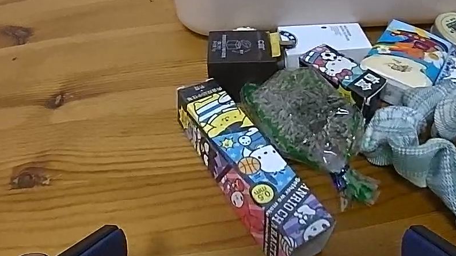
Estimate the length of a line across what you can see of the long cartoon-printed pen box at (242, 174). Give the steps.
Physical size ≈ 3.4 cm
Edge pixels: (221, 189), (276, 151)
Size in pixels = √((276 - 221)² + (189 - 151)²) = 67 px
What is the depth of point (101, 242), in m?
0.12
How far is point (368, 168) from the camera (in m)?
0.23
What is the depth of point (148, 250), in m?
0.19
